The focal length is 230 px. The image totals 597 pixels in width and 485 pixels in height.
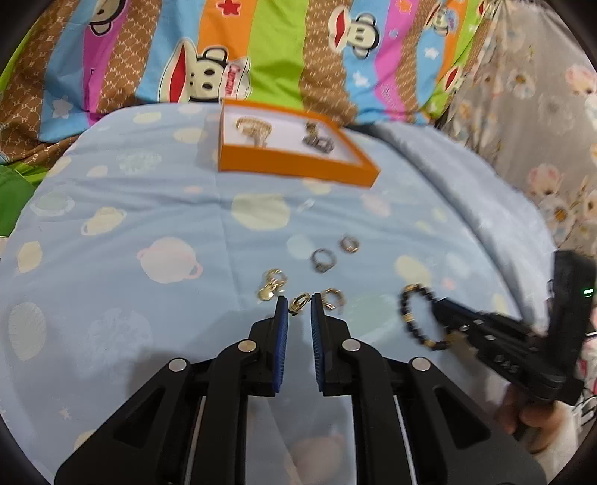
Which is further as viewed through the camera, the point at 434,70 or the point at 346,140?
the point at 434,70

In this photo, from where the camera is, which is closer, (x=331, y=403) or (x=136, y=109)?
(x=331, y=403)

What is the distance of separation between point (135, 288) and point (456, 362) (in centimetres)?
27.5

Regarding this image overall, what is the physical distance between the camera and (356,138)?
18.18 inches

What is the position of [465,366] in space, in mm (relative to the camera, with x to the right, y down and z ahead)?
(166, 122, 157)

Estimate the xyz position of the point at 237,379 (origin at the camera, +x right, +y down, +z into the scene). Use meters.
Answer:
(-0.019, 0.043, 0.060)

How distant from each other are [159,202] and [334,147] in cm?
30.8

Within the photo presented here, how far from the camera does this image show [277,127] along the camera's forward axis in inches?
14.45

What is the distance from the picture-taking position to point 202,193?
0.202 metres

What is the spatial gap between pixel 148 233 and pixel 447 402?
206 millimetres

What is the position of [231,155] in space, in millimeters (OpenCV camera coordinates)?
(-70, -91, 220)

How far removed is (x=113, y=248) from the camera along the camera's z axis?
135 millimetres

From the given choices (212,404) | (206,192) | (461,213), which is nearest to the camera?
(212,404)

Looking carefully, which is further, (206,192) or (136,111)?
(136,111)

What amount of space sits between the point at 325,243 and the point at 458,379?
188 mm

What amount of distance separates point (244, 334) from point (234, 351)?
0.064 metres

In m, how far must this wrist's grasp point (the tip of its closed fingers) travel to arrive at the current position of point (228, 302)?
0.048

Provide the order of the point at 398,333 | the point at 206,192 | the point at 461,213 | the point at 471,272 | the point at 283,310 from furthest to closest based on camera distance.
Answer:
the point at 461,213 > the point at 471,272 > the point at 206,192 > the point at 398,333 > the point at 283,310

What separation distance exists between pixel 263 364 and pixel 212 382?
2.1 centimetres

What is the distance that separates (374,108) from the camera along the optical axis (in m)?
0.556

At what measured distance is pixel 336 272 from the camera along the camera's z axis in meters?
0.190

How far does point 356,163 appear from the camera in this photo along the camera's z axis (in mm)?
338

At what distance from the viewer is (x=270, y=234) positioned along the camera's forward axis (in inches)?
7.72

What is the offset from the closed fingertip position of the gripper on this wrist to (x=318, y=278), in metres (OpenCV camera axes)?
(0.016, -0.006, 0.050)

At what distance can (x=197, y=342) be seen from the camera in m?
0.119

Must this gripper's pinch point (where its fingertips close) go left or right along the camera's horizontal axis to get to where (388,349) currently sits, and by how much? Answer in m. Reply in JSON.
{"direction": "right", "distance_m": 0.070}

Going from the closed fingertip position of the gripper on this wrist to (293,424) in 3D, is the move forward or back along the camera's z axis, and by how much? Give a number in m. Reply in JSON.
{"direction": "back", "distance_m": 0.028}
